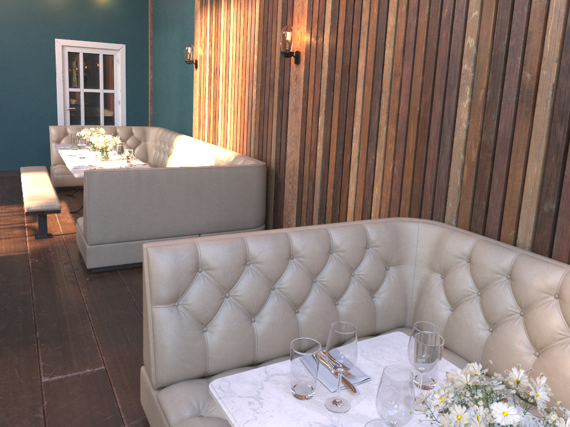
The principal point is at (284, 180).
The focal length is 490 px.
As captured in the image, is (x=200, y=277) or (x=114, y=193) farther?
(x=114, y=193)

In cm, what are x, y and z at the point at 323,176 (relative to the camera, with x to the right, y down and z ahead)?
(32, -3, 405)

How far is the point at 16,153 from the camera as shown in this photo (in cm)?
826

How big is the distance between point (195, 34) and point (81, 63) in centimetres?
290

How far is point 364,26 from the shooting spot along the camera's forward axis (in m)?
3.50

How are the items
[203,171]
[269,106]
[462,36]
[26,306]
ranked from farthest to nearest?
[269,106] > [203,171] > [26,306] > [462,36]

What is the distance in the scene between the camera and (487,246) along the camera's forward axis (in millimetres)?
2463

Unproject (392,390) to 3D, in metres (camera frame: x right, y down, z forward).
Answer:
(0.25, 0.49, 1.14)

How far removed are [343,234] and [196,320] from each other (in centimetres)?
88

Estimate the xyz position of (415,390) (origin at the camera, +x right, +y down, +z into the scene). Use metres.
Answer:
(0.40, 0.65, 1.52)

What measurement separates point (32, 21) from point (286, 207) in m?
6.03

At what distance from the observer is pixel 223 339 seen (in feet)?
7.27

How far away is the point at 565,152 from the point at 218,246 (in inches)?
65.5

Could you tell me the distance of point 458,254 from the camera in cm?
257

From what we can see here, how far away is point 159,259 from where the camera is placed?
7.00 ft

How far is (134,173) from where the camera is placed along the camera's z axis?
4.04 meters

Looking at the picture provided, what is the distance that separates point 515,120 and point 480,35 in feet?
1.67

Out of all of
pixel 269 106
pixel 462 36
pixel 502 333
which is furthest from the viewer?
pixel 269 106

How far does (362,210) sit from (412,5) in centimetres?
145

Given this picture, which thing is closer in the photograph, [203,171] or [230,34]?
[203,171]

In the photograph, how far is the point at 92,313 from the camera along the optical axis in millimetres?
3358

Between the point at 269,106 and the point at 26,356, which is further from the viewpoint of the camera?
the point at 269,106

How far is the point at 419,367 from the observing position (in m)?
1.39
